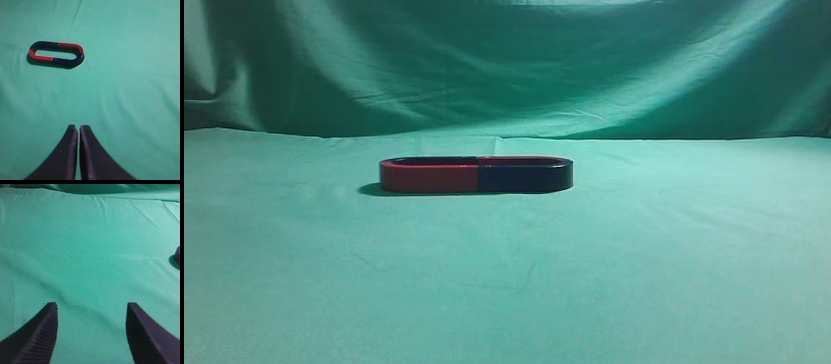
(1) Guess how far the navy magnet at (70, 61) is from the lens. Tell me briefly.
Solution: 49.2 cm, roughly.
(2) Guess how far the spot at (166, 115) is from the lens. Tell me briefly.
Solution: 42.5 cm, roughly.
(3) Guess how far the spot at (44, 27) is from the lens. Tell me briefly.
Solution: 56.7 cm, roughly.
